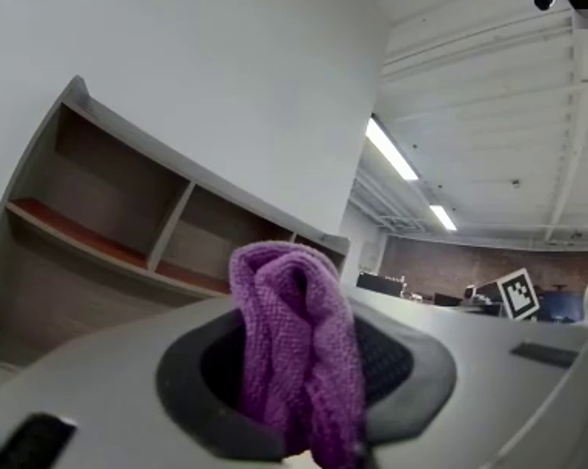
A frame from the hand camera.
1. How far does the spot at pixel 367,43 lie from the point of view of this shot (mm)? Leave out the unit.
957
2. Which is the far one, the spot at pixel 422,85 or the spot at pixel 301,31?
spot at pixel 422,85
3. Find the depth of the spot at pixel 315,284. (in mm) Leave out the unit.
96
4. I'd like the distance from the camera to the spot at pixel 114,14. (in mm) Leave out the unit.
315
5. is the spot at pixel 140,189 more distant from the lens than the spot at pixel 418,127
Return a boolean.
false
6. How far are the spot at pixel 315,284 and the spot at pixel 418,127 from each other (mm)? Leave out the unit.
2724
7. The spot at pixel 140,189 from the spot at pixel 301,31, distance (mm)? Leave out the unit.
839
